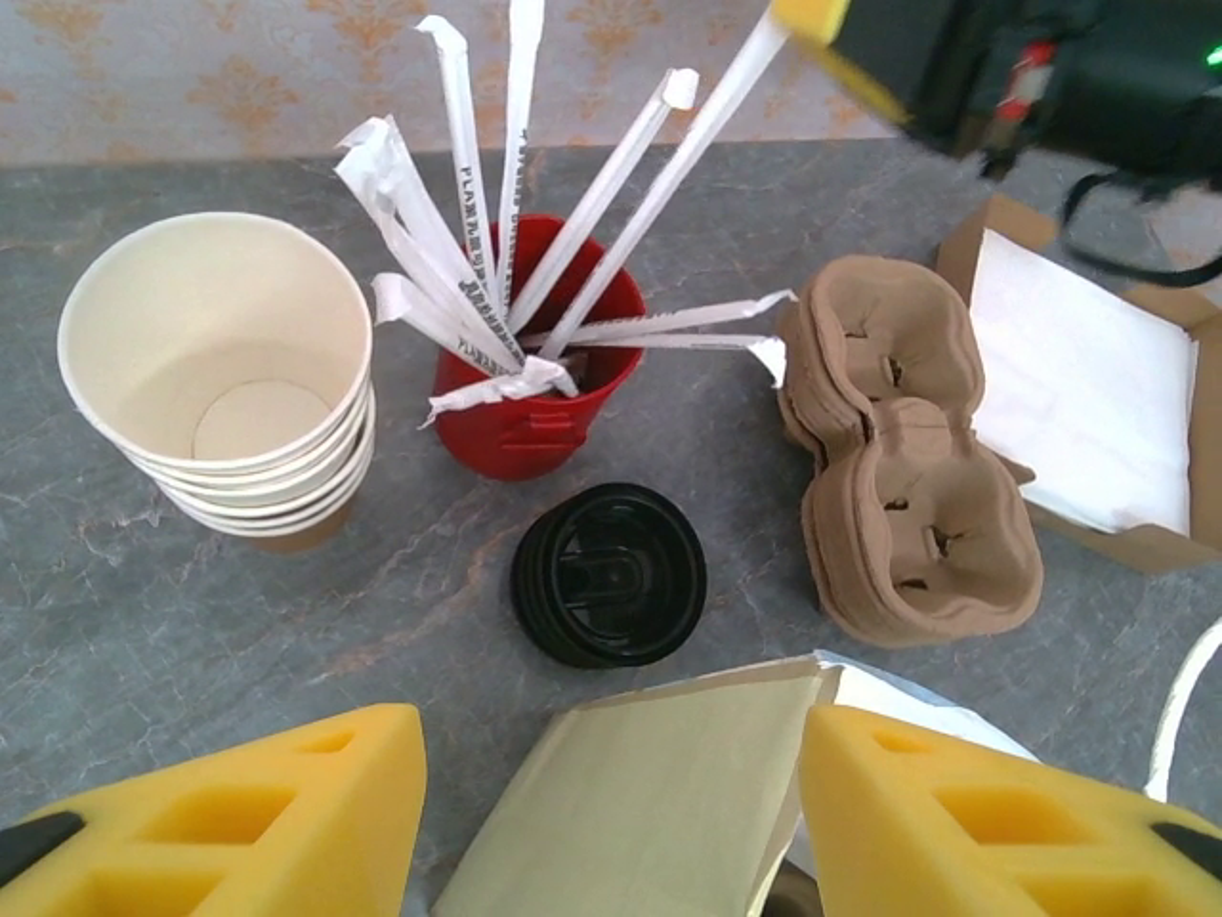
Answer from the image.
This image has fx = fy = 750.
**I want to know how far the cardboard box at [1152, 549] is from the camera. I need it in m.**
about 0.494 meters

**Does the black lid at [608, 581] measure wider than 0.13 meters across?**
no

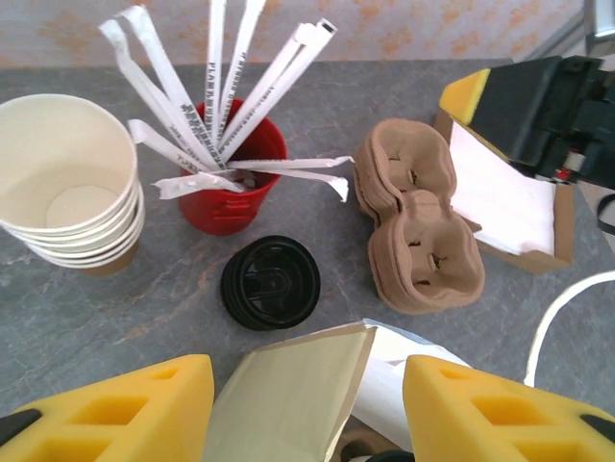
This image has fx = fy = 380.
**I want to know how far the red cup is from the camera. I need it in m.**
about 0.346 meters

